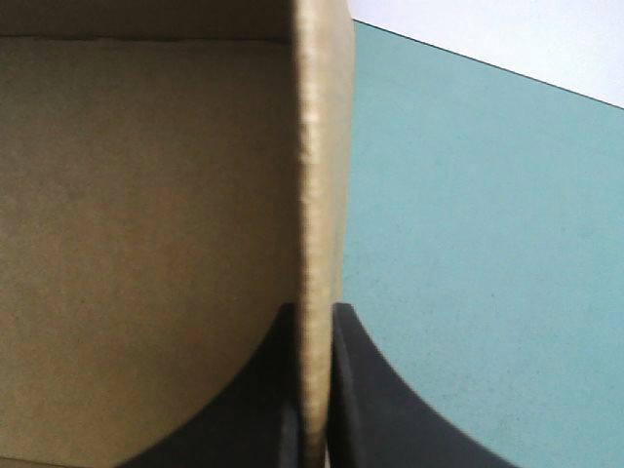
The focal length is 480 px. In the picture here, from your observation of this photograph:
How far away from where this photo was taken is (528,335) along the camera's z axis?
37.4 centimetres

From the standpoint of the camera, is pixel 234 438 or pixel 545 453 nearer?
pixel 234 438

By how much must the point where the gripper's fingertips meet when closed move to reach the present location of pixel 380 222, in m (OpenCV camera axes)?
(0.056, -0.023, 0.274)

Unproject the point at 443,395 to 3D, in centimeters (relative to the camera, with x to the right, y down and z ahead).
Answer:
(9.6, 13.4, 35.4)

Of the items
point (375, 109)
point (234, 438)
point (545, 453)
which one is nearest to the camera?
point (234, 438)

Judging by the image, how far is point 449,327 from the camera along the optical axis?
1.219ft

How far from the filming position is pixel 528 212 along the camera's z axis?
40.9cm

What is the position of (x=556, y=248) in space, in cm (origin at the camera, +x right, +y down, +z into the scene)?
(20.2, 3.0, 40.0)

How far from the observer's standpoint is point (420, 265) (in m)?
0.386

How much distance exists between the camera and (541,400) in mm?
358

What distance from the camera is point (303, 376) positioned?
8.7cm

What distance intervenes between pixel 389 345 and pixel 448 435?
1.003 ft

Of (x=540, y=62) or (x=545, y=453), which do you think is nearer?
(x=545, y=453)

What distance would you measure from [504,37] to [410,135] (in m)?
0.147

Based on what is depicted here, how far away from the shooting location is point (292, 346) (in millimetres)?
95

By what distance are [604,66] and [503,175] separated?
16.4cm

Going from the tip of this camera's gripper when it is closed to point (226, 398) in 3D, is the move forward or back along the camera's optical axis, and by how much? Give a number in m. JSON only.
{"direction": "back", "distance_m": 0.045}

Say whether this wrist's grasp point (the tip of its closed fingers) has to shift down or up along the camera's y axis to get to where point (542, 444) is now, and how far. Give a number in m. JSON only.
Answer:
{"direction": "down", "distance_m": 0.135}

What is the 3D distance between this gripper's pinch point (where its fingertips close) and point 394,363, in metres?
0.258

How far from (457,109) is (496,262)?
14.3 cm

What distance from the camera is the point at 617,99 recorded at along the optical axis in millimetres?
454

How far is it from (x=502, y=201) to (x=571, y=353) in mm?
129

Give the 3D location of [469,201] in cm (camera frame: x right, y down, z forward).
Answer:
(13.4, -0.9, 40.9)

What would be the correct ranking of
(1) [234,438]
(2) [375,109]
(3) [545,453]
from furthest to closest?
(2) [375,109]
(3) [545,453]
(1) [234,438]

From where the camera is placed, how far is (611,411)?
1.177 ft

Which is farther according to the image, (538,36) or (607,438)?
(538,36)
